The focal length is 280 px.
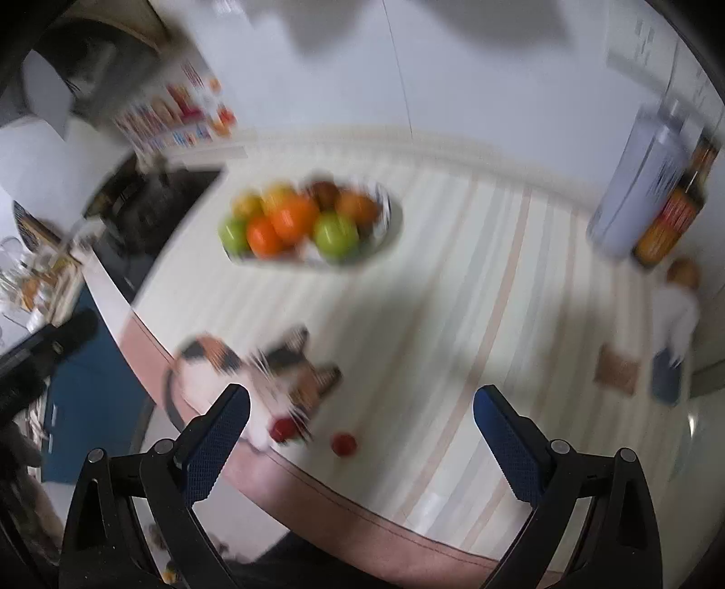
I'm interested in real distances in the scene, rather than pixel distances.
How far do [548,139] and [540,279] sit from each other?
0.20 metres

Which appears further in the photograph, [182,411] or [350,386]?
[182,411]

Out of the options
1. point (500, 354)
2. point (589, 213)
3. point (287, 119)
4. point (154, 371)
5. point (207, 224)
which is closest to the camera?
point (500, 354)

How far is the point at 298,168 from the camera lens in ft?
1.62

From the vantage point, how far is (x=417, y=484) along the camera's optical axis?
248 millimetres

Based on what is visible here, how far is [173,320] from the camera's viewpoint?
1.373ft

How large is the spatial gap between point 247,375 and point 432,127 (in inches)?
17.70

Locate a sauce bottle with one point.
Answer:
(674, 213)

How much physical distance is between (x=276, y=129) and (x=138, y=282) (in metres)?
0.46

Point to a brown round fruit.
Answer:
(683, 272)

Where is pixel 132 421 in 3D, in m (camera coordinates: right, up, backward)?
(-1.312, -0.651, -1.109)

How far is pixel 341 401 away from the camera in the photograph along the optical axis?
0.996 ft

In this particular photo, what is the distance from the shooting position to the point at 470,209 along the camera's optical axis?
36.9 centimetres

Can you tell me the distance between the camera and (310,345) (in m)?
0.34

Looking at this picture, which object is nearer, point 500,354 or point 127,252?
point 500,354

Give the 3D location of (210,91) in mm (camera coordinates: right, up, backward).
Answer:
(-339, 488, -419)

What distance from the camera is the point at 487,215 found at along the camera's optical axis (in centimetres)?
35.8

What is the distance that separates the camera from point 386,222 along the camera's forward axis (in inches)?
13.95

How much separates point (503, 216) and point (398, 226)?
157 mm
